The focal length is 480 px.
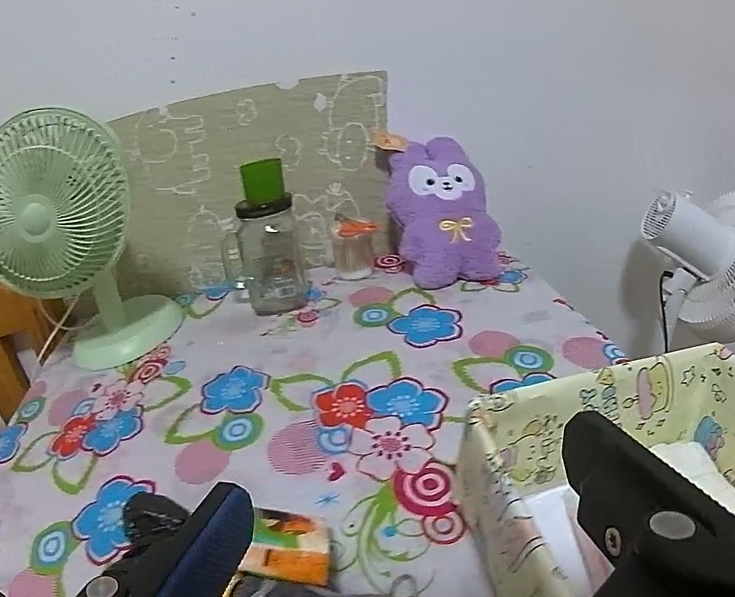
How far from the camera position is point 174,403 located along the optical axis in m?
0.458

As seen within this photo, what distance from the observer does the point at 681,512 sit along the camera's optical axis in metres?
0.060

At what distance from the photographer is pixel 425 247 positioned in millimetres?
611

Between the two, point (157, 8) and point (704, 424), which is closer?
point (704, 424)

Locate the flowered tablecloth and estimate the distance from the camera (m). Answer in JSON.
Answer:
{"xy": [414, 398], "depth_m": 0.419}

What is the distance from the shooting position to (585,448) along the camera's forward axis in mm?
92

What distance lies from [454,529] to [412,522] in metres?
0.029

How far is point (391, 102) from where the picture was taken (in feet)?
2.170

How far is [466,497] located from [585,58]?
715 mm

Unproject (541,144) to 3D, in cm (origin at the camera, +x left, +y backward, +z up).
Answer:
(-27.2, -71.7, 25.6)

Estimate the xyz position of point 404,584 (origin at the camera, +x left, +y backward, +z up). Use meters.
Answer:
(-0.017, -0.254, -0.172)

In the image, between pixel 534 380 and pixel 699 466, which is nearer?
pixel 699 466

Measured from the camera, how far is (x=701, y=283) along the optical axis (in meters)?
0.670

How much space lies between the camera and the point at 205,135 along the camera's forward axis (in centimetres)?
63.6

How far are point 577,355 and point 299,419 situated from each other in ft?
0.908

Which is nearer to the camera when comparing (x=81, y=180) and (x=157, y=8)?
(x=81, y=180)

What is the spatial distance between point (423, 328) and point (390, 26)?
1.426 feet

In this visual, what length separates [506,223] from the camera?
76.5cm
